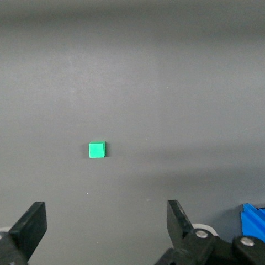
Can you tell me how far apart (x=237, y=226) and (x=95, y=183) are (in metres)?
0.392

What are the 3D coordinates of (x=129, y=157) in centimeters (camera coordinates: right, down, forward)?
(-0.7, 6.3, 54.8)

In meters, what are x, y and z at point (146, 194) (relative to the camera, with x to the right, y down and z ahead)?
(0.036, 0.163, 0.560)

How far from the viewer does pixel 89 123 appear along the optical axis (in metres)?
0.538

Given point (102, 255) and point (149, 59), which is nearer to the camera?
point (149, 59)

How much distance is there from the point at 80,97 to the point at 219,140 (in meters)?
0.365

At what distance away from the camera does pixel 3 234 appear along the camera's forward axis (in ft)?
0.346

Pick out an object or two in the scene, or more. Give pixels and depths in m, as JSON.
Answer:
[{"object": "green cube", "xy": [96, 149], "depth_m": 0.524}]

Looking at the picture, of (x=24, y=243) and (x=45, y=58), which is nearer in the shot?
(x=24, y=243)

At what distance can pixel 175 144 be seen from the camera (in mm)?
546

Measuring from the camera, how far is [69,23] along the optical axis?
50.8cm

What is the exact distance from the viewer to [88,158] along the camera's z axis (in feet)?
1.796

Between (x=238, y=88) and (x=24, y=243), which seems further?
(x=238, y=88)

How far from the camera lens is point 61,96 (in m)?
0.529

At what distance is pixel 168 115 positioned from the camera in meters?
0.538

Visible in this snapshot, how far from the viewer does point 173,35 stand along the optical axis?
0.517 m

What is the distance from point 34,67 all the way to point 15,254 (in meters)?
0.522

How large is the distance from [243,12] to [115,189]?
1.740 ft
